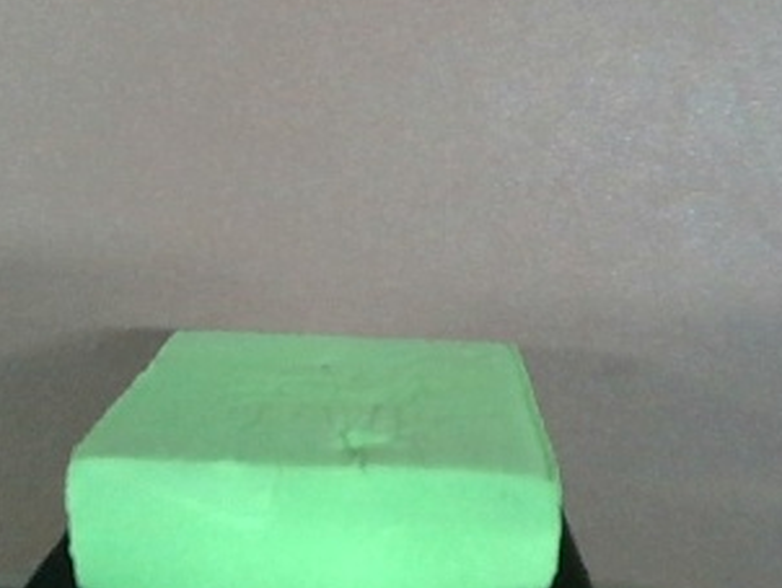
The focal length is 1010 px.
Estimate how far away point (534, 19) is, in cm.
20.9
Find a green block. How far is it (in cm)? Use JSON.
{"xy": [317, 521], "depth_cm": 11.4}
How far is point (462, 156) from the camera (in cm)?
20.7
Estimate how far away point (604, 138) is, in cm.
21.0
